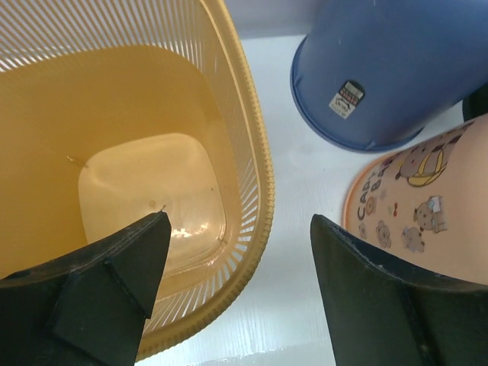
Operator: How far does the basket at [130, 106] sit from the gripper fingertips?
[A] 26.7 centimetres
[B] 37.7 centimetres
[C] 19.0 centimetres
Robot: A
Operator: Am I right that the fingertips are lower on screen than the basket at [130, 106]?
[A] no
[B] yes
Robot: B
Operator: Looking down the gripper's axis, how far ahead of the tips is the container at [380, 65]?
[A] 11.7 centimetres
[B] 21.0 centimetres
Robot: B
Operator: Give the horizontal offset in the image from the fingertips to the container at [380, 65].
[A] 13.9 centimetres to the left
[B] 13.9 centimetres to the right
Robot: B
